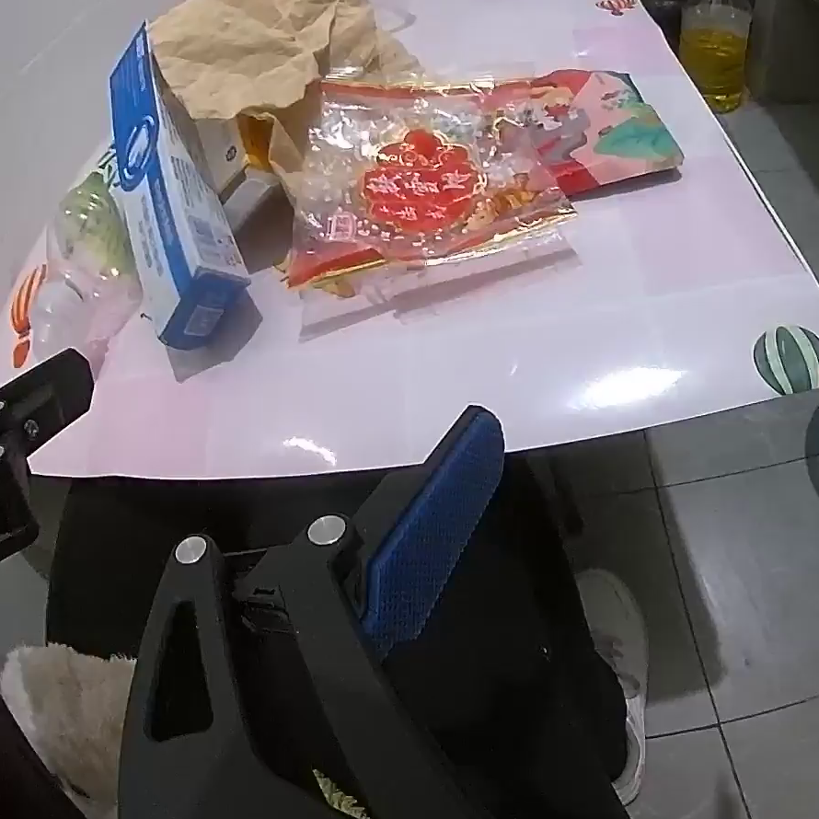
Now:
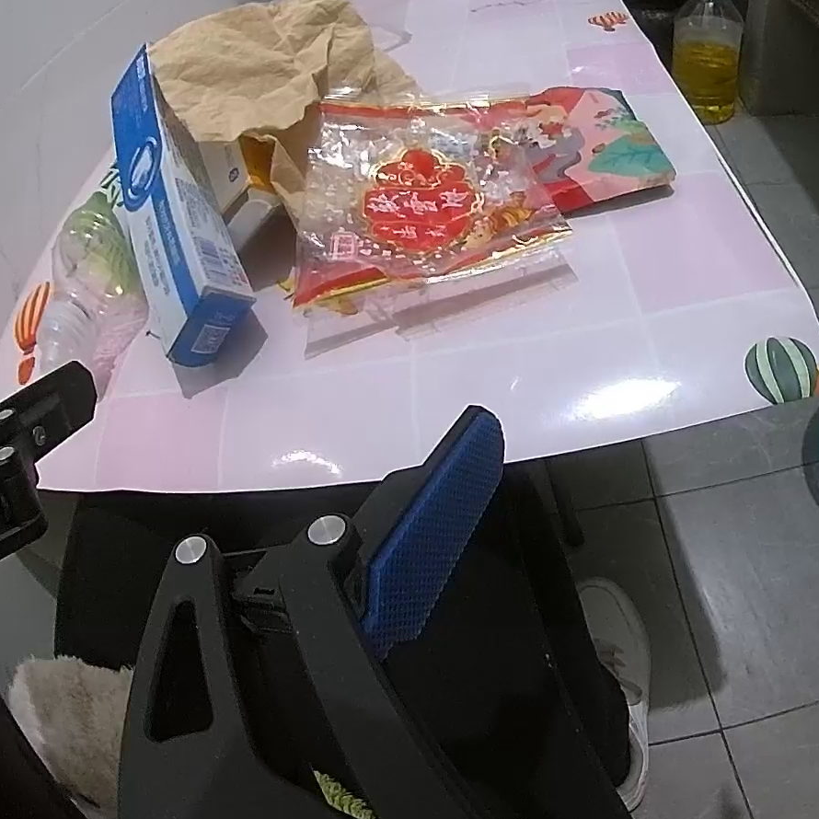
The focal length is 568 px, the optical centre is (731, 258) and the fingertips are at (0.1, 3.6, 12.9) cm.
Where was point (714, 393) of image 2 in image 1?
[719, 382]
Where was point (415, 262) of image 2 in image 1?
[414, 243]
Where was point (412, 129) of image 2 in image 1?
[415, 109]
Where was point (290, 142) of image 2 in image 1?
[289, 121]
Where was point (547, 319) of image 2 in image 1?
[549, 303]
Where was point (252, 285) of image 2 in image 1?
[247, 266]
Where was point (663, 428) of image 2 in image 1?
[667, 418]
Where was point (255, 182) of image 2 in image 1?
[252, 161]
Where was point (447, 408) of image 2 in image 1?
[445, 393]
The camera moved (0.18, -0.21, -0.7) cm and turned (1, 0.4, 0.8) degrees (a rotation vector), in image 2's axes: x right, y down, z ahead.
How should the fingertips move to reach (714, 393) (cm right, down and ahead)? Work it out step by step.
Same point in image 1: (719, 382)
Lens distortion: small
With the camera's turn undone = (719, 382) rotated by (-1, -0.4, -0.8) degrees = (717, 393)
Parallax in x = 717 - 714 = 3 px, too small to triangulate
Depth by eye ≈ 21.4 cm
Right of the camera = (x - centre x) × depth / focal length = (714 - 731) × 21.4 / 568 = -0.6 cm
Down from the camera = (y - centre y) × depth / focal length = (393 - 258) × 21.4 / 568 = 5.1 cm
From the fingertips = (right, down, depth) - fingertips = (-0.6, 5.1, 21.4) - (0.1, 3.6, 12.9) = (-0.7, 1.5, 8.5) cm
Between the fingers? no
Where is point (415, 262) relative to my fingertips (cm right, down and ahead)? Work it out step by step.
Same point in image 1: (414, 243)
Lens distortion: too large to triangulate
Depth by eye ≈ 22.1 cm
Right of the camera ≈ -13.8 cm
Down from the camera ≈ 0.2 cm
From the fingertips = (right, down, depth) - fingertips = (-13.8, 0.2, 22.1) - (0.1, 3.6, 12.9) = (-13.9, -3.4, 9.2) cm
Between the fingers? no
